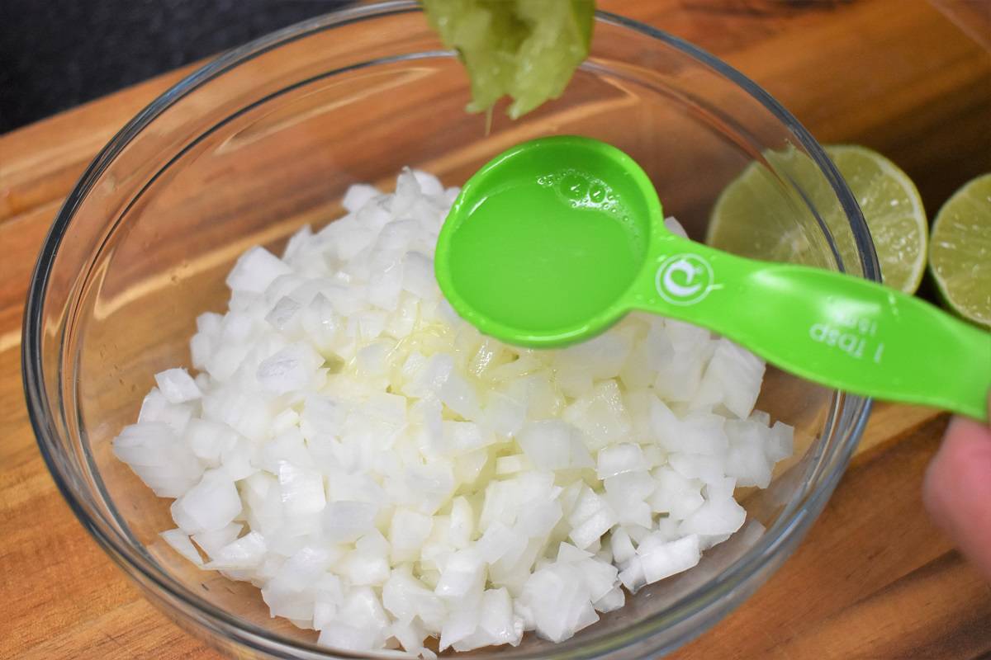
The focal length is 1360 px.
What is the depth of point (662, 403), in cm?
28.6
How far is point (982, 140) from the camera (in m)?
0.341
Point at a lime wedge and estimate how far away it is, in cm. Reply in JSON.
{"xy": [798, 233], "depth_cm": 30.7}
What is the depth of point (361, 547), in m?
0.274
